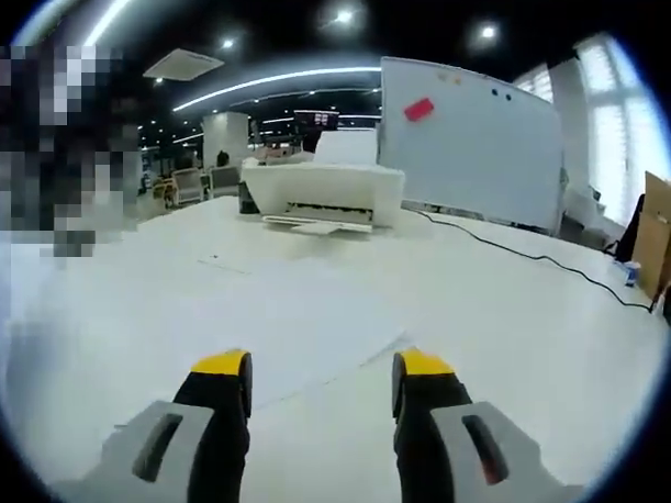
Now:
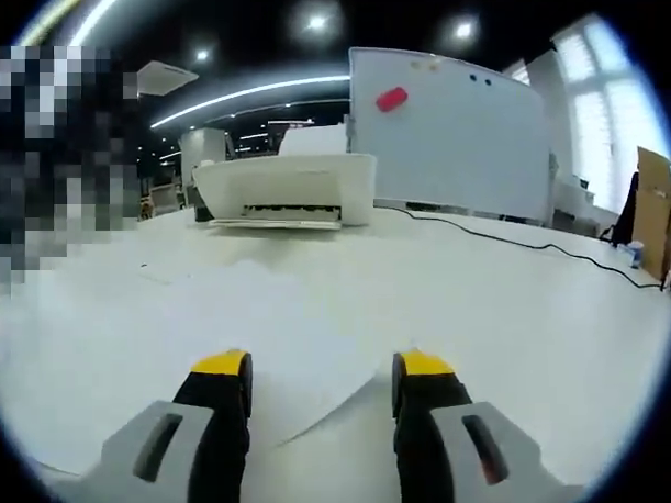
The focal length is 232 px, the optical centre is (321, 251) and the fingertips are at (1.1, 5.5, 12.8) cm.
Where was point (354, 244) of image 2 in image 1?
[382, 245]
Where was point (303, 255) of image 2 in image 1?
[338, 253]
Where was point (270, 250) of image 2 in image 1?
[310, 247]
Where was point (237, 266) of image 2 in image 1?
[280, 261]
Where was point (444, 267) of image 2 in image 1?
[452, 270]
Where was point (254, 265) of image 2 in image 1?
[294, 261]
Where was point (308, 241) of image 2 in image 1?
[342, 239]
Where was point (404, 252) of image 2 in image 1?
[423, 255]
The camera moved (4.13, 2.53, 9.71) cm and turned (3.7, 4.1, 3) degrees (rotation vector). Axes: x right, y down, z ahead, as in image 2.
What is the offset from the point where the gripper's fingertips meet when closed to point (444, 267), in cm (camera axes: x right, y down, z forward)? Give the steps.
Same point in image 1: (452, 270)
Lens distortion: too large to triangulate
Estimated depth: about 26.4 cm
Right of the camera: about 15.6 cm
Down from the camera: about 2.0 cm
Offset = (right, down, depth) - fingertips = (15.6, 2.0, 26.4) - (1.1, 5.5, 12.8) = (14.5, -3.5, 13.6) cm
Between the fingers? no
